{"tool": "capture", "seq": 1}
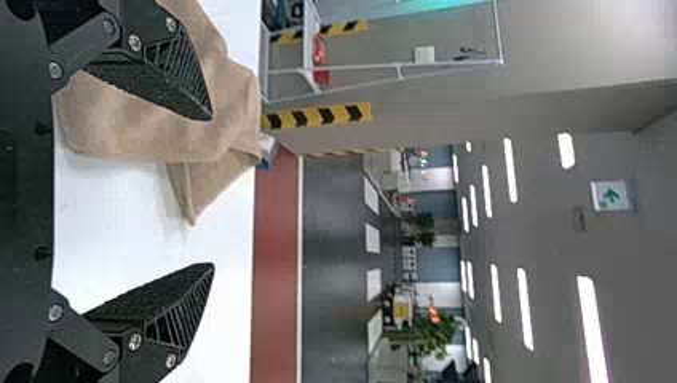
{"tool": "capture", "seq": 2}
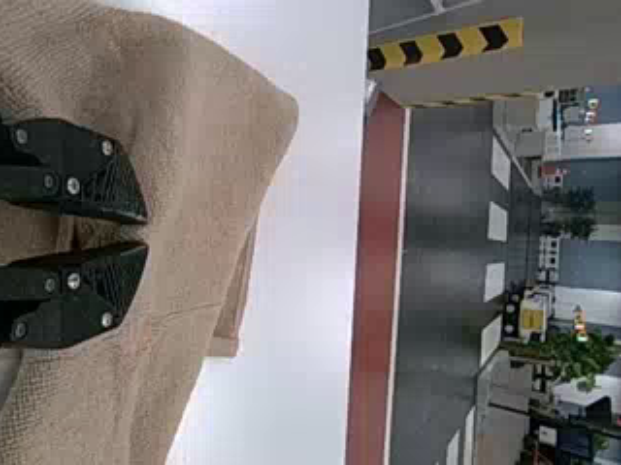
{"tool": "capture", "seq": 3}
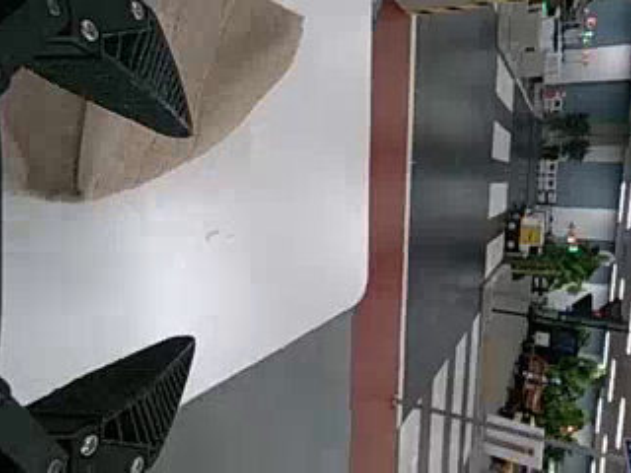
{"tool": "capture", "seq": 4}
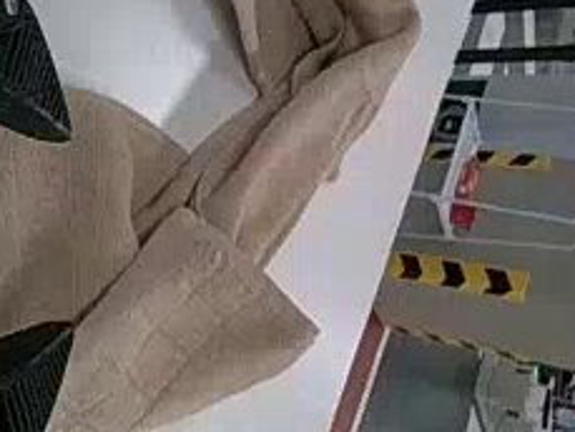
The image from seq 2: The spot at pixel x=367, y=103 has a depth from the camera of 2.11 meters.
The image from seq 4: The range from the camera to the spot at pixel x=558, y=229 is 2.31 meters.
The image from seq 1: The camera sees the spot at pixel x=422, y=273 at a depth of 14.43 meters.
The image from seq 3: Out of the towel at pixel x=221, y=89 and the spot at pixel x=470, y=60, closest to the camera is the towel at pixel x=221, y=89.
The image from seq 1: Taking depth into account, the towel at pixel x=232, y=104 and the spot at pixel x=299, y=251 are 2.78 meters apart.
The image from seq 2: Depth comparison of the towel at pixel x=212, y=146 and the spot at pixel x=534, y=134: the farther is the spot at pixel x=534, y=134.
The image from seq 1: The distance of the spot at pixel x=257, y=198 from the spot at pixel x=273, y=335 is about 1.03 meters.
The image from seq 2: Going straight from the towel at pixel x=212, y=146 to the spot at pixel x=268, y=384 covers 0.22 meters.
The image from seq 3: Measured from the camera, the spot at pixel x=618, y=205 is 12.21 meters away.
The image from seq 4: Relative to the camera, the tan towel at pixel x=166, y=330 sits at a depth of 0.29 meters.
